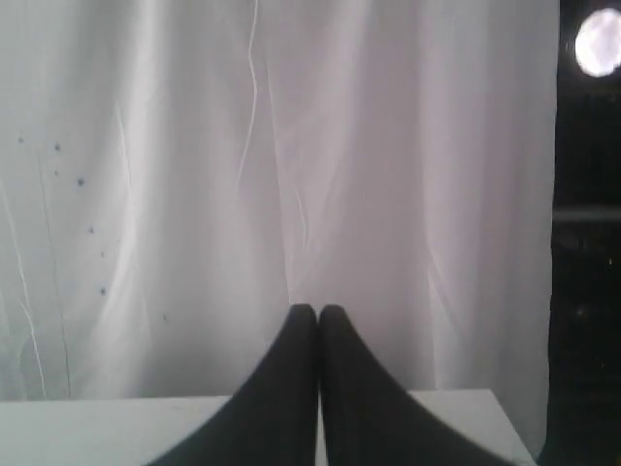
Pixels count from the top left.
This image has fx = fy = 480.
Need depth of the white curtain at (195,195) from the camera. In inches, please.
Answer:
27.0 inches from the camera.
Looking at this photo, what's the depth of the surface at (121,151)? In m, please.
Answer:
The surface at (121,151) sits about 0.672 metres away.
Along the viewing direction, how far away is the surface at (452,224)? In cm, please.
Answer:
Close to 67.0 centimetres.
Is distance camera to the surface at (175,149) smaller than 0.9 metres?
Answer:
Yes
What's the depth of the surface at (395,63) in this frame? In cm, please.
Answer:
The depth is 62.0 centimetres.
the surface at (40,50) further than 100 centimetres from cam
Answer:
No
